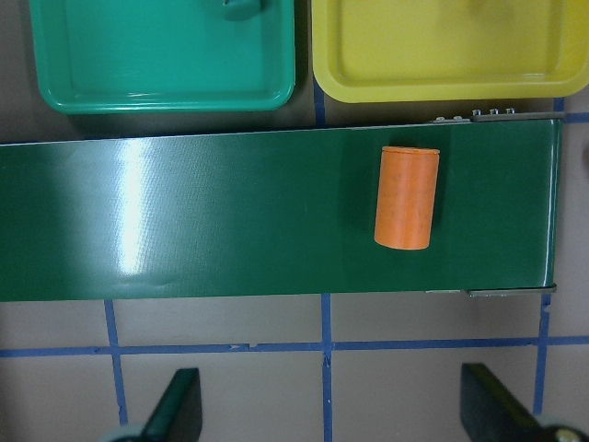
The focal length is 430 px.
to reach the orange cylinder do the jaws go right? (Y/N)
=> Y.
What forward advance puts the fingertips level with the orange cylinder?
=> ~19.2 centimeters.
